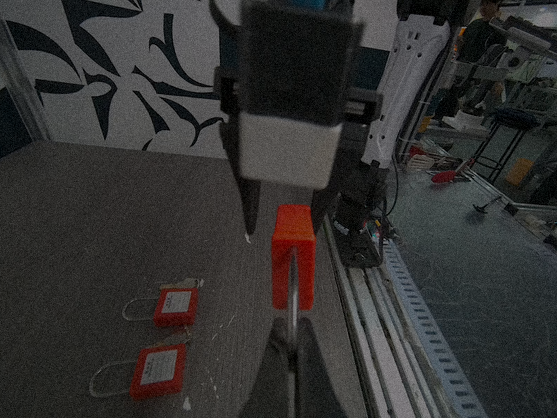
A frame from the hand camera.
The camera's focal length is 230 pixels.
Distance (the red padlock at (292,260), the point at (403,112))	33.8 centimetres.
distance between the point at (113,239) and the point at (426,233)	59.8 centimetres.
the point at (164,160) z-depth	61.5 centimetres.
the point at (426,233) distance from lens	48.9 centimetres.
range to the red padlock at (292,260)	10.2 centimetres.
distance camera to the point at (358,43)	5.7 centimetres.
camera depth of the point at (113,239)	40.4 centimetres.
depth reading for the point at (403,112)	33.9 centimetres.
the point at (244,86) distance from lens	6.5 centimetres.
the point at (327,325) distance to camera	32.6 centimetres.
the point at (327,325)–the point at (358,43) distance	33.3 centimetres.
